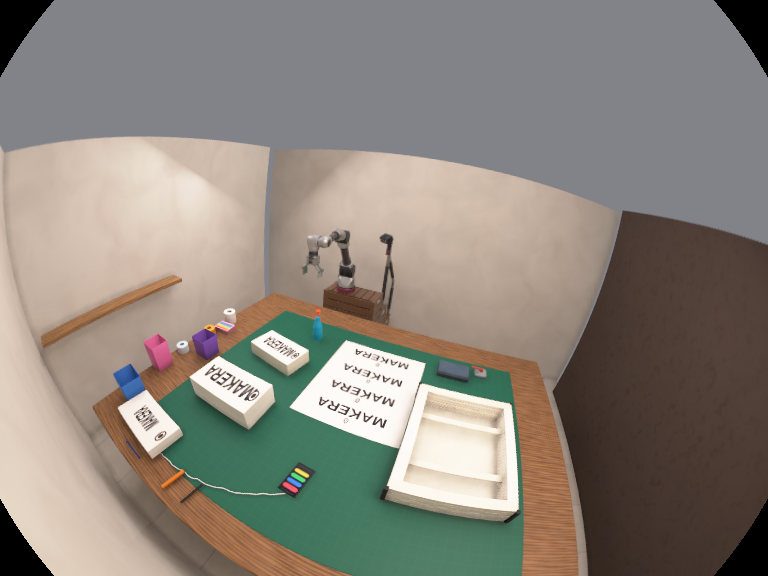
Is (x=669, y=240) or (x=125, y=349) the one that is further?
(x=125, y=349)

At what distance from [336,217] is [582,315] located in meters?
3.123

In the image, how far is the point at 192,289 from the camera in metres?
2.121

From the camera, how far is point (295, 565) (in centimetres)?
50.7

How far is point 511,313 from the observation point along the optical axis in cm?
272.5

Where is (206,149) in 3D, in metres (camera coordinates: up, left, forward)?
(1.277, 1.636, 1.813)

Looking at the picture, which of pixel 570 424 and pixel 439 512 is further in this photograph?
pixel 570 424

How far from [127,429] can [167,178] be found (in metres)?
1.874

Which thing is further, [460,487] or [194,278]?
[194,278]

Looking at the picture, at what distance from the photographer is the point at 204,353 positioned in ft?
4.524

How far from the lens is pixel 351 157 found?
2.682m

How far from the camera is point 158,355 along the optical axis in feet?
3.778

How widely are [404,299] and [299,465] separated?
2.306m

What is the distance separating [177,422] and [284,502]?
2.266 feet

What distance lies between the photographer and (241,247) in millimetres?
2694

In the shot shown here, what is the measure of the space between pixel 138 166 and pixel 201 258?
1.129 metres

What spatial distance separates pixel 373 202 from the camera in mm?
2787

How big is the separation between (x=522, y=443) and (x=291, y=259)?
10.553 feet

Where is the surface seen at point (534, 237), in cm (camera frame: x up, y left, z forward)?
(52.3, -155.9, 239.6)

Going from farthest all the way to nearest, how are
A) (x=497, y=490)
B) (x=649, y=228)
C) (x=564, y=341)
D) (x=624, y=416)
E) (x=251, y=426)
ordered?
(x=564, y=341), (x=649, y=228), (x=624, y=416), (x=251, y=426), (x=497, y=490)

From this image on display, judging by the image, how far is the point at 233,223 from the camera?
2.473 metres

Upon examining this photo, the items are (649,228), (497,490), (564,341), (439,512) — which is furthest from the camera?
(564,341)

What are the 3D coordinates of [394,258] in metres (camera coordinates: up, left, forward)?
(0.329, -0.117, 2.929)
